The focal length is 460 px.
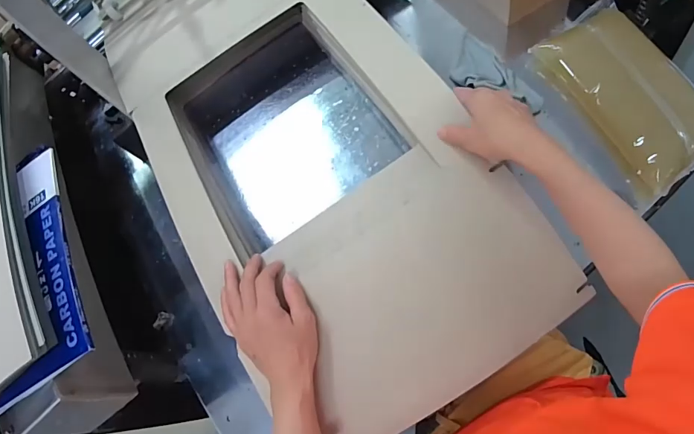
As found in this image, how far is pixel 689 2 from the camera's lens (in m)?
0.500

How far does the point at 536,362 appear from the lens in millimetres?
504

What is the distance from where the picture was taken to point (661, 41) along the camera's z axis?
575 millimetres

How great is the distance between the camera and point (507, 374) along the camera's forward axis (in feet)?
1.665

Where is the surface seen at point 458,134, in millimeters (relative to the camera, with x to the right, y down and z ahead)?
(118, -88, 472)

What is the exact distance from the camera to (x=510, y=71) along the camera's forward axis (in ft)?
1.872

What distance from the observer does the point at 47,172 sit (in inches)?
17.21

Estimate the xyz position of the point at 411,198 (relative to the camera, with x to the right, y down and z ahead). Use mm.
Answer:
(69, -20, 490)

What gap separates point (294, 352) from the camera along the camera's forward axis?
1.414 feet

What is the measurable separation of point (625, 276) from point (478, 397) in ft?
0.814

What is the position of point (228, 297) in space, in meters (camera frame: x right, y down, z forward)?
(-0.129, 0.087, 0.481)

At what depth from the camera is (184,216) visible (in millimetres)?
539

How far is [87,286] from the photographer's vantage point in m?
0.492
